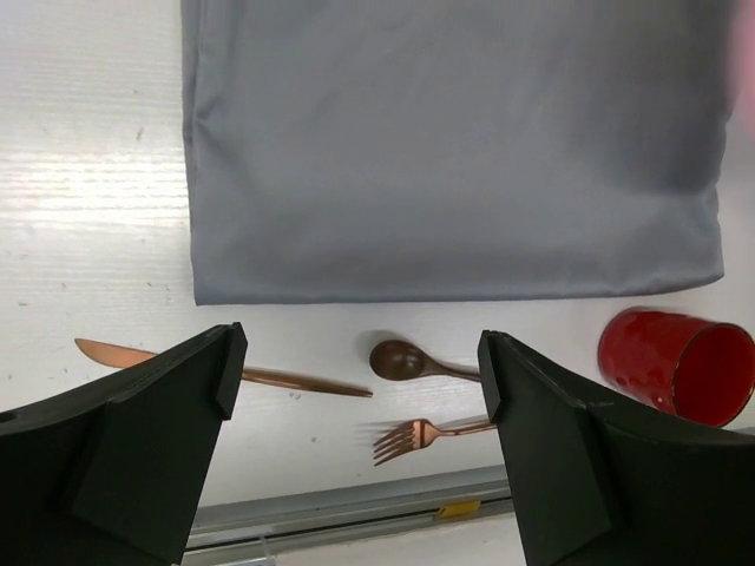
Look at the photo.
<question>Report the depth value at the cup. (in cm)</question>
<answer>40.5 centimetres.</answer>
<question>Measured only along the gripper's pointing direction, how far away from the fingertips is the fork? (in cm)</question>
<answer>6.8 centimetres.</answer>
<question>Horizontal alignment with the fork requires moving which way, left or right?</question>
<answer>Right.</answer>
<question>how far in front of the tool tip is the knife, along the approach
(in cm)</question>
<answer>8.0 centimetres.</answer>
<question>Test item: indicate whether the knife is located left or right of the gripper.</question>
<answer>Left.</answer>
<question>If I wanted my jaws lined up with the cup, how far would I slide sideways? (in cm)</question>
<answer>Right by 29.3 centimetres.</answer>
